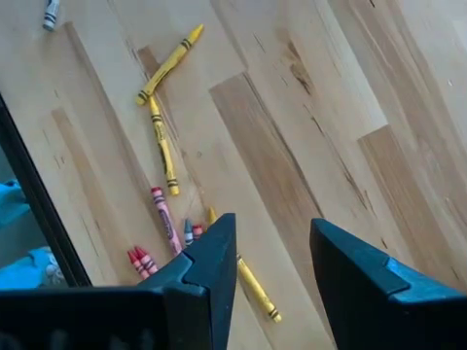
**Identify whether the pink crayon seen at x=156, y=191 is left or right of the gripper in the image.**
Left.

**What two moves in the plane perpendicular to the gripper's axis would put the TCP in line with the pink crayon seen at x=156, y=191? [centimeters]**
Left: 9.9 centimeters and down: 6.1 centimeters.

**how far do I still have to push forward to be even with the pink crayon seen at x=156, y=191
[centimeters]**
Roughly 17.4 centimeters.

